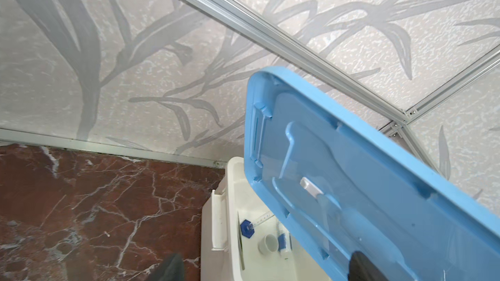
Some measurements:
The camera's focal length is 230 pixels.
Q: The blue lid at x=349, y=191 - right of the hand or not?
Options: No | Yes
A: Yes
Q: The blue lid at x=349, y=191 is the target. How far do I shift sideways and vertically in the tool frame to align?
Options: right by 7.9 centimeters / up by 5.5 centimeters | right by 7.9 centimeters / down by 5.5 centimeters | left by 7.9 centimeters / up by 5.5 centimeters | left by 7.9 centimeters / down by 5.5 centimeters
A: right by 7.9 centimeters / down by 5.5 centimeters
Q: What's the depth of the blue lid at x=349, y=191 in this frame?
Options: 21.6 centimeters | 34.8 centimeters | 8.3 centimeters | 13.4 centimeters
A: 21.6 centimeters
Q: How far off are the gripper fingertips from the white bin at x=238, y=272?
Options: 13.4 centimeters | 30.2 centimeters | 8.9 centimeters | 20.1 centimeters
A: 30.2 centimeters
